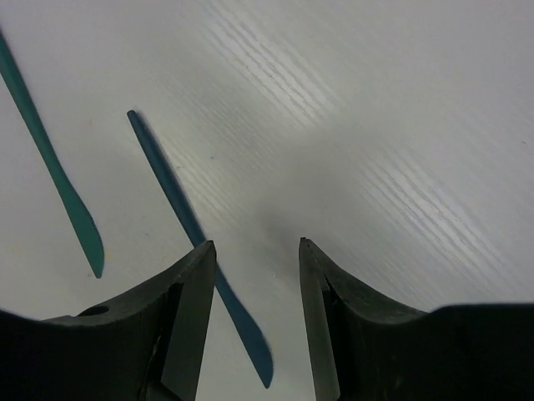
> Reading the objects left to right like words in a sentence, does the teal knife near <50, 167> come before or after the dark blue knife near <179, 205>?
before
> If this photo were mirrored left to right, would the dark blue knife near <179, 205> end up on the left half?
no
